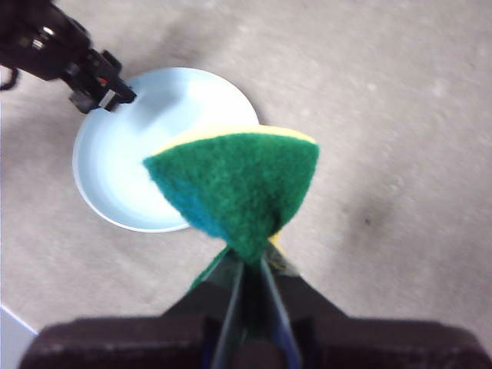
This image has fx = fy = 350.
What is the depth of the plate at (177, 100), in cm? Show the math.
True size ≈ 19.9 cm
Edge pixels: (105, 218), (205, 71)
Size in pixels = √((205 - 105)² + (218 - 71)²) = 178 px
Distance = focal length × true size / size in pixels = 350 × 19.9 / 178 = 39.1 cm
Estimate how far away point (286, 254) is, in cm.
34.2
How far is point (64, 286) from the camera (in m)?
0.347
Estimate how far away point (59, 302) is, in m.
0.341
